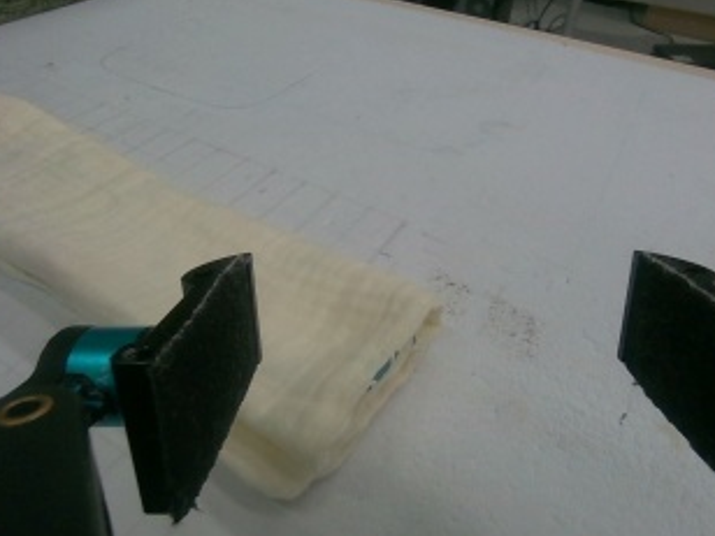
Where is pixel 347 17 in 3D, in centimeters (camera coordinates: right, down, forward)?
(-0.9, -21.4, 42.9)

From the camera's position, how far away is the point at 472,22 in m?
0.43

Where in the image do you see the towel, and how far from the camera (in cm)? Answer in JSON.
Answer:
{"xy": [128, 254], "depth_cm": 22.0}

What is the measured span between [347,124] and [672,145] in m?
0.19

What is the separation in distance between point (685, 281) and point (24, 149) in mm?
297

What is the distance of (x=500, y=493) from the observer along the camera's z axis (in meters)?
0.15

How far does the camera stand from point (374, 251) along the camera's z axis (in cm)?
22.2

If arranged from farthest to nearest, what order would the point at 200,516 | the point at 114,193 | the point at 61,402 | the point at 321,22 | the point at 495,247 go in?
the point at 321,22, the point at 114,193, the point at 495,247, the point at 200,516, the point at 61,402

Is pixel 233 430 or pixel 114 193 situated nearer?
pixel 233 430

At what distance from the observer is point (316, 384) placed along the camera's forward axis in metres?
0.16

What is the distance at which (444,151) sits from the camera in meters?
0.28

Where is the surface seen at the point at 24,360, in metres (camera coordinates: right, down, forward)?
(-0.118, 0.033, 0.185)

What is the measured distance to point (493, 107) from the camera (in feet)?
1.04

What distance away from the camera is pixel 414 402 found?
171mm

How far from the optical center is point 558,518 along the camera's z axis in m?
0.14

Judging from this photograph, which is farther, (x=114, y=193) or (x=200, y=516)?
(x=114, y=193)

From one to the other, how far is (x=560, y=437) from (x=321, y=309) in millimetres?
94

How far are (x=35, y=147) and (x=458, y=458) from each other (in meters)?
0.26
